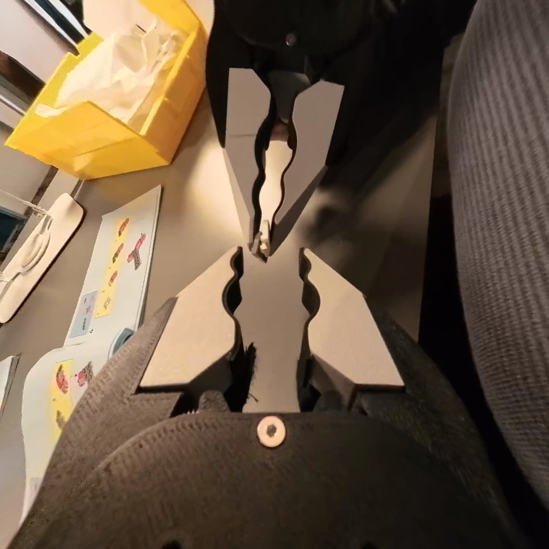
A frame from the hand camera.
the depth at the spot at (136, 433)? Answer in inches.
2.1 inches
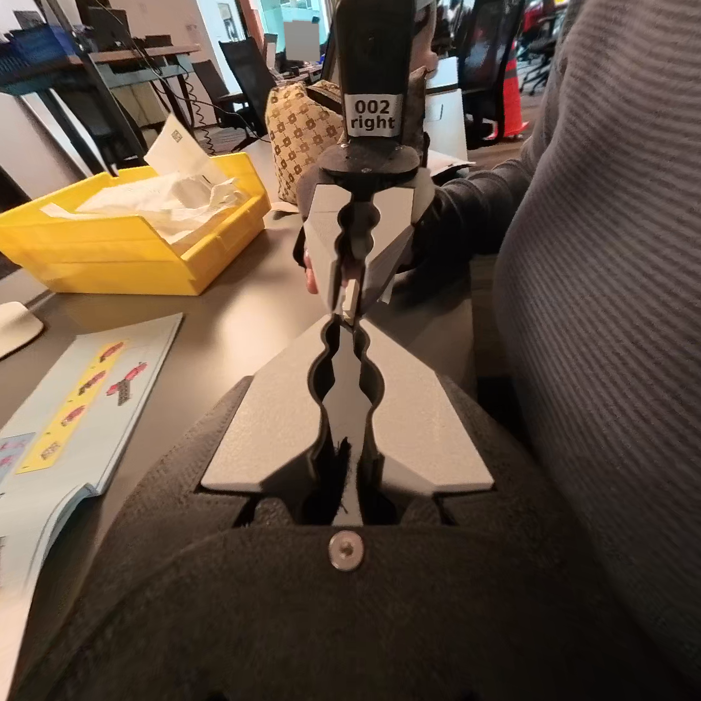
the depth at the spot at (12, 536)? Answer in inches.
6.3 inches
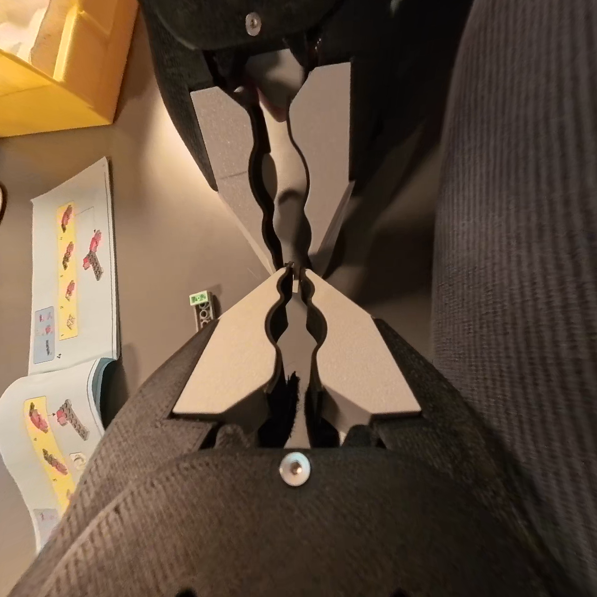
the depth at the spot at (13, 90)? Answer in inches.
8.5 inches
